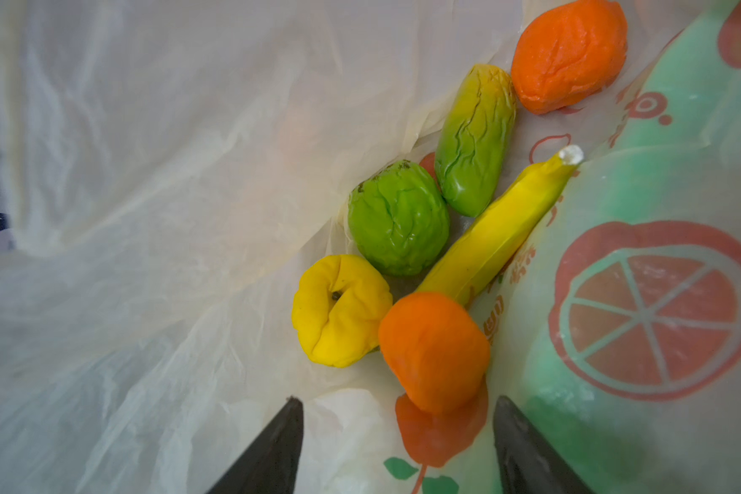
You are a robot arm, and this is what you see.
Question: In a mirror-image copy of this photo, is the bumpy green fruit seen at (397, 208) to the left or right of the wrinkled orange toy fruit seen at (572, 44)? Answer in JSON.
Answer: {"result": "right"}

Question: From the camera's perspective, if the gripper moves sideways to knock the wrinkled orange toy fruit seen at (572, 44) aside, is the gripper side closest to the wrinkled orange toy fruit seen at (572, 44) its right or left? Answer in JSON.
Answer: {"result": "right"}

